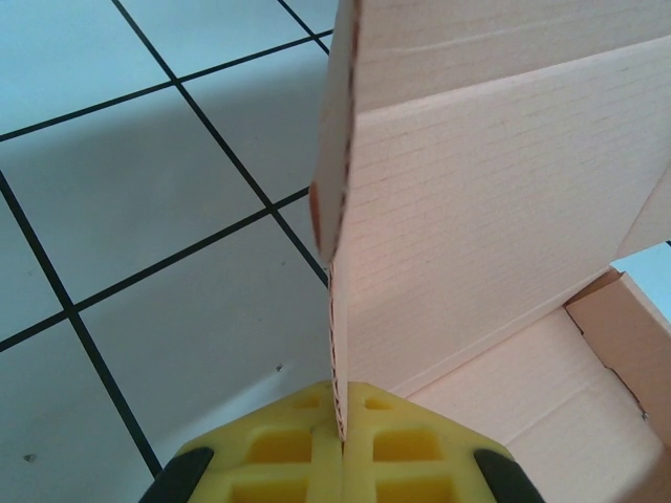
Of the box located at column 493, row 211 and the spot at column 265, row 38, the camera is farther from the spot at column 265, row 38.
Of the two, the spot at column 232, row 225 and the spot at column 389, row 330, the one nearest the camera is the spot at column 389, row 330.
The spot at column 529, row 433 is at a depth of 18 centimetres.
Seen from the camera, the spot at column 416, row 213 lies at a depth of 9 centimetres.
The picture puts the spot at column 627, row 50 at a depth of 9 centimetres.
